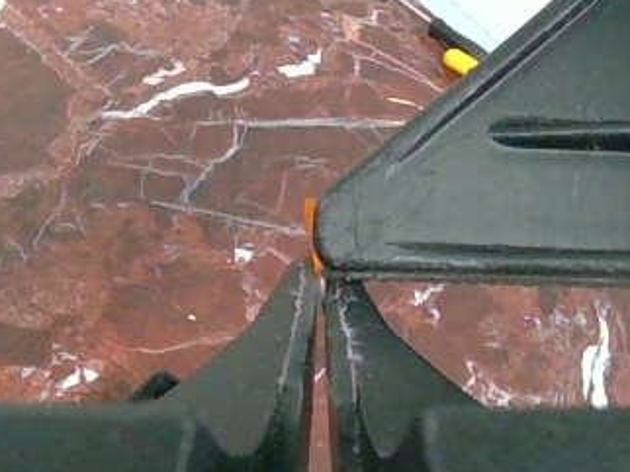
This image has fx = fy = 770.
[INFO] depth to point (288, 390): 8.8 centimeters.
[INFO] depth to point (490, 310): 45.2 centimeters.
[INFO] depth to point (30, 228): 35.9 centimeters.
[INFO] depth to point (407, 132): 12.8 centimeters.
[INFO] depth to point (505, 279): 12.5 centimeters.
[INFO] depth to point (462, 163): 12.8 centimeters.
